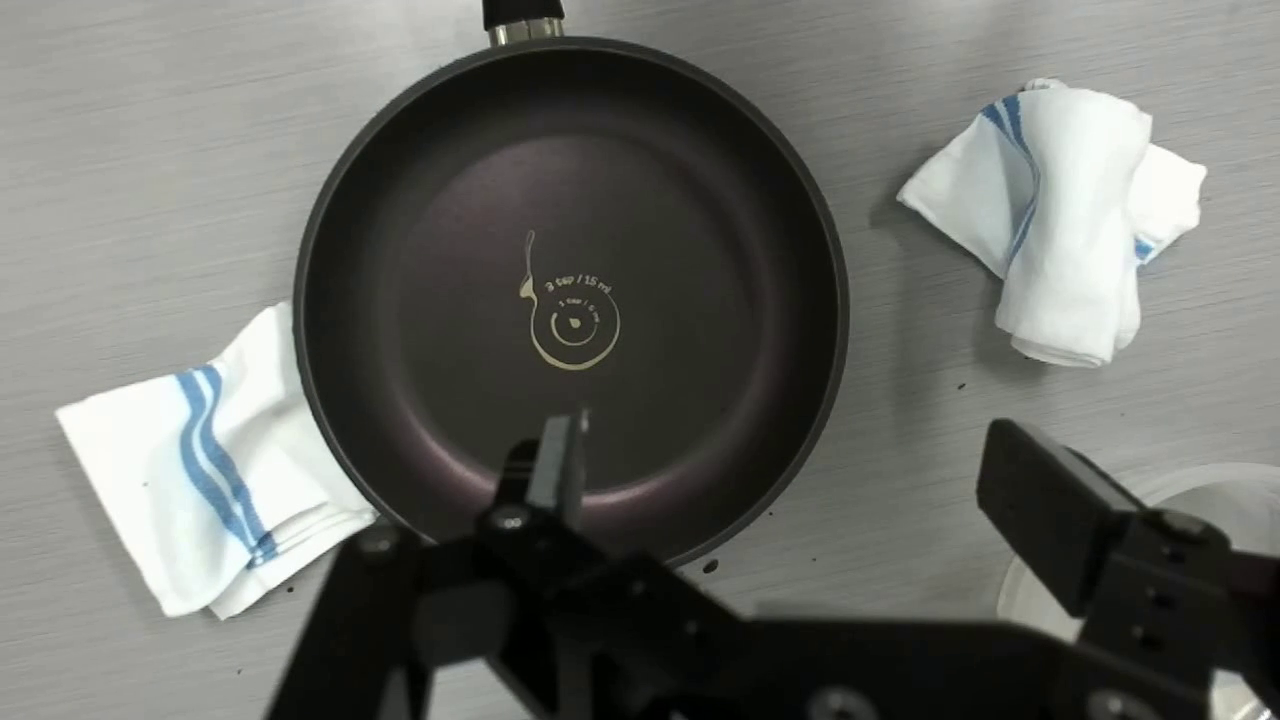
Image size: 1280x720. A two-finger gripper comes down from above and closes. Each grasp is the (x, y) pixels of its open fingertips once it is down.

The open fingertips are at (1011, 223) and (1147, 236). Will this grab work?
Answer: Yes

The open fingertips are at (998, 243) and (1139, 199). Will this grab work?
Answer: Yes

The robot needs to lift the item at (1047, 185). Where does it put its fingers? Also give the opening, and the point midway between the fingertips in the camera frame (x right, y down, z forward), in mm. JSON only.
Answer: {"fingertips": [[1007, 235], [1137, 209]], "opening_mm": 78, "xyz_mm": [256, -83, 434]}

